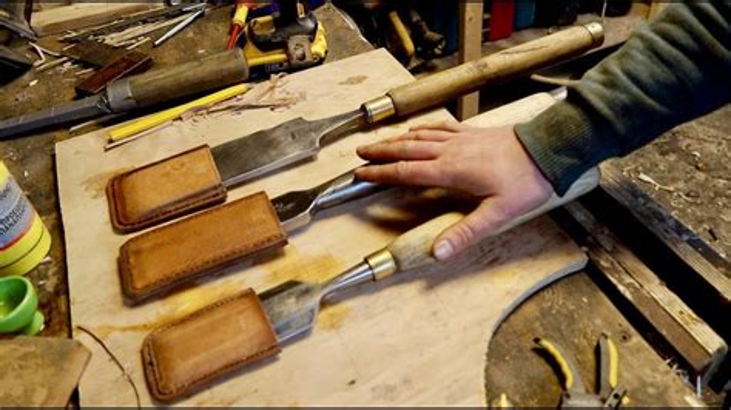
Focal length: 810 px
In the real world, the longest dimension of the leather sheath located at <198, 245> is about 16.0 cm.
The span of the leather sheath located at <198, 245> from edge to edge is 5.7 cm.
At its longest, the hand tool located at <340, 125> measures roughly 57.5 cm.
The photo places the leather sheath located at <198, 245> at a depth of 77.4 cm.
